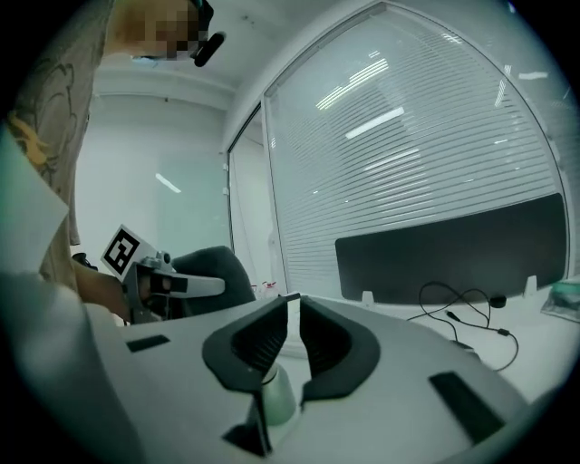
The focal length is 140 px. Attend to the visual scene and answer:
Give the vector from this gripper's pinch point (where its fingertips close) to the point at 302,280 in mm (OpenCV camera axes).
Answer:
(59, 207, 584)

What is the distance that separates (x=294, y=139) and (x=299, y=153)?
0.376 feet

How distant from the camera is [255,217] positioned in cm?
205.8

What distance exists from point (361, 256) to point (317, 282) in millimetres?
268

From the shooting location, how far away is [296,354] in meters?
0.241

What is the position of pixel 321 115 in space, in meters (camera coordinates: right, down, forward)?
(0.145, -0.579, 0.563)

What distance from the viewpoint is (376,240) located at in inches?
15.32

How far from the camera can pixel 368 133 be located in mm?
416

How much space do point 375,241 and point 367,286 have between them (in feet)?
0.517

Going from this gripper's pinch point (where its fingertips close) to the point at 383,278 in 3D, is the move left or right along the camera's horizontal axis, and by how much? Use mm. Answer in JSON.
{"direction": "right", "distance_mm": 295}

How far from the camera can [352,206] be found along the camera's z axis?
493 mm

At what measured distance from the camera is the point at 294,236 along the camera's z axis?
0.723 m

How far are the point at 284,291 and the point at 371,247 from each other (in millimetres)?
573

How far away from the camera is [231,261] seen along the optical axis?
193 mm

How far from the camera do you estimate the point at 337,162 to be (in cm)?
52.6

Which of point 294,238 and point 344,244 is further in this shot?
point 294,238

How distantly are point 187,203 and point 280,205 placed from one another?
120.3 cm

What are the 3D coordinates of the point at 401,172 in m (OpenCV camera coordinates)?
(0.353, -0.187, 0.354)

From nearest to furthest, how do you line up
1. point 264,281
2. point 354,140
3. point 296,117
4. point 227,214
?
1. point 354,140
2. point 296,117
3. point 227,214
4. point 264,281

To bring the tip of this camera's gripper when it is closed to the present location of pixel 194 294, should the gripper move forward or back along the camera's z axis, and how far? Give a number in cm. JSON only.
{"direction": "forward", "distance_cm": 4.6}

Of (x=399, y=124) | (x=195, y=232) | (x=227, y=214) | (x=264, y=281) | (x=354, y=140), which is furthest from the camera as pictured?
(x=264, y=281)

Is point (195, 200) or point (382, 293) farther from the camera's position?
point (195, 200)

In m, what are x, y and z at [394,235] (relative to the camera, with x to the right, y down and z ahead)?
(0.300, 0.013, 0.348)

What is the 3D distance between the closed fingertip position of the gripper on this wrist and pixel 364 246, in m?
0.395

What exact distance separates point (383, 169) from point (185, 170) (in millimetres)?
1887

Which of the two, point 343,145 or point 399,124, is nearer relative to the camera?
point 399,124

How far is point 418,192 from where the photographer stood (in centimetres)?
32.2
